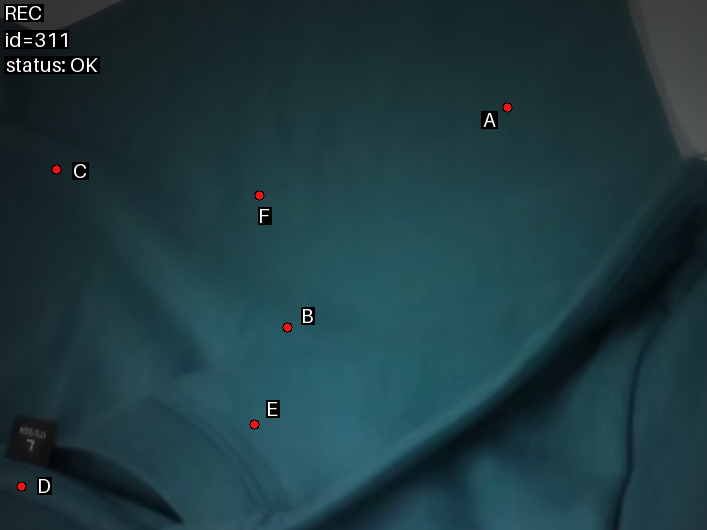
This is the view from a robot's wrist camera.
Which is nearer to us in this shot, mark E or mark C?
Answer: mark E
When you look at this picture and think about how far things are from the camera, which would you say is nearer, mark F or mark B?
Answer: mark B
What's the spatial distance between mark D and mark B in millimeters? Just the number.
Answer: 108
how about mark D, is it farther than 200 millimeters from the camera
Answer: Yes
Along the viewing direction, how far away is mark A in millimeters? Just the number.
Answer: 364
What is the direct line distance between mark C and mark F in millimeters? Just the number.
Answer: 138
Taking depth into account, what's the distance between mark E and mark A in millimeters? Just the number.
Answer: 154
